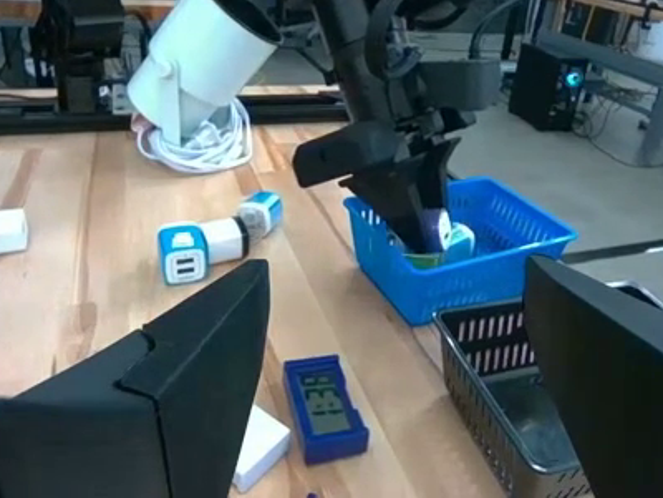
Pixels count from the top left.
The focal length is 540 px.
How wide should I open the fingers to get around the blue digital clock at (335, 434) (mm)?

The width across the blue digital clock at (335, 434) works out to 34 mm.

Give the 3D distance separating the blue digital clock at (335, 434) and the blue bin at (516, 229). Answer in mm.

A straight line from the blue digital clock at (335, 434) to the blue bin at (516, 229) would be 250 mm long.

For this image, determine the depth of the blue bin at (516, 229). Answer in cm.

From where the picture was taken, the blue bin at (516, 229) is about 46.3 cm away.

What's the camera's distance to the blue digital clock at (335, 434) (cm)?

Along the camera's viewing axis, the blue digital clock at (335, 434) is 28.7 cm out.

